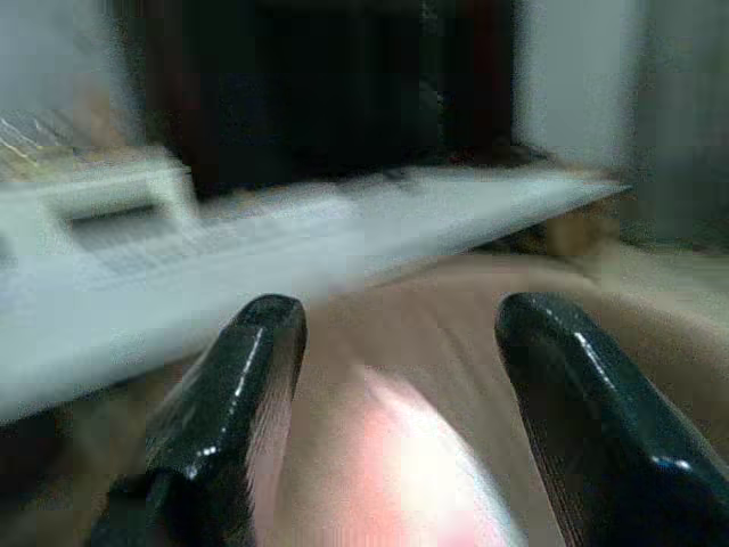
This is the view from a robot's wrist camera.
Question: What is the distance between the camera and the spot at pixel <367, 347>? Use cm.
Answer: Roughly 52.6 centimetres.

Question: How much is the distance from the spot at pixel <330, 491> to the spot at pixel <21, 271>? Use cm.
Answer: Roughly 73.8 centimetres.

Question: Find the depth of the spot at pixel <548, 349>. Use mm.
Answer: Roughly 79 millimetres.

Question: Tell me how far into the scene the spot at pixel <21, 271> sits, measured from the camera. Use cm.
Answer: Roughly 83.2 centimetres.

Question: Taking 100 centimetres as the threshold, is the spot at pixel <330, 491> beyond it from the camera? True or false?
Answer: False.

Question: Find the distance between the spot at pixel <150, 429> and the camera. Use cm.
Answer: Roughly 6.1 centimetres.

